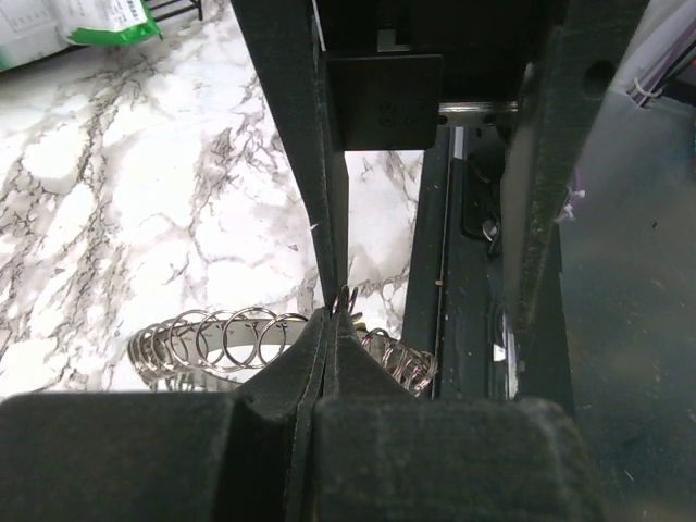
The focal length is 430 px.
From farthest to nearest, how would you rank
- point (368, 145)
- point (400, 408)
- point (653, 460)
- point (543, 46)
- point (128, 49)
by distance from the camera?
point (128, 49) → point (653, 460) → point (368, 145) → point (543, 46) → point (400, 408)

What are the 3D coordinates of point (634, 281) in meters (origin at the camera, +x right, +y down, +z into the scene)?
(0.309, 0.016, 0.459)

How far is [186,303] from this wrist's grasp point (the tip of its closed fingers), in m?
0.221

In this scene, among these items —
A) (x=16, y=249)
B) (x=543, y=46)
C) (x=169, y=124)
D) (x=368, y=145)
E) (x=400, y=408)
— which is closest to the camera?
(x=400, y=408)

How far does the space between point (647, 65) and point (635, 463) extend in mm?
576

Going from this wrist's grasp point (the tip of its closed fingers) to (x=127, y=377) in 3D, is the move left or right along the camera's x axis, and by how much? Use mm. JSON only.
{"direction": "left", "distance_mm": 150}

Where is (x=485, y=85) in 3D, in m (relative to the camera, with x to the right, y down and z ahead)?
(0.051, -0.068, 0.159)

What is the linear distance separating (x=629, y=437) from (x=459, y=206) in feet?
0.863

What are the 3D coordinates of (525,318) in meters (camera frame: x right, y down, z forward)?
(0.059, 0.017, 0.143)

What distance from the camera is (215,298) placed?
34.1 cm

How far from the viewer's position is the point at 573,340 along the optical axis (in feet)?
1.313

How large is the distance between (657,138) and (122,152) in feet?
2.281

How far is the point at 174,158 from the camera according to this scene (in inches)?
15.71

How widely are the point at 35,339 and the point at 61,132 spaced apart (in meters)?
0.200

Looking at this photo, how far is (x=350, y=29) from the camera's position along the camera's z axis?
143mm

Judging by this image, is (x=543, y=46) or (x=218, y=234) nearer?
(x=543, y=46)

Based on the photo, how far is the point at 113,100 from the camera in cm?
41.6

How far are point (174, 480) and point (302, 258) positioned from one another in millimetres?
351

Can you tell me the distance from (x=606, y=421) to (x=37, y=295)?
0.470 m

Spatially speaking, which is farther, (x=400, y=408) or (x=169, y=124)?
(x=169, y=124)

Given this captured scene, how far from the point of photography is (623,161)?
56.4cm

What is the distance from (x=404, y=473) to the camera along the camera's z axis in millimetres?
30

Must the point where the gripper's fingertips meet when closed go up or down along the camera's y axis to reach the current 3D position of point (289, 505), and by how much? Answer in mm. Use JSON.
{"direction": "down", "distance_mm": 17}

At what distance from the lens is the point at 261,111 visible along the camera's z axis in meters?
0.456

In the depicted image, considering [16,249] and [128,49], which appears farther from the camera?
[128,49]

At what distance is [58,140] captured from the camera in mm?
379

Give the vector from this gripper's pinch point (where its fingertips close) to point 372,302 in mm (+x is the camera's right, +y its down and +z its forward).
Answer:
(25, 13, 224)
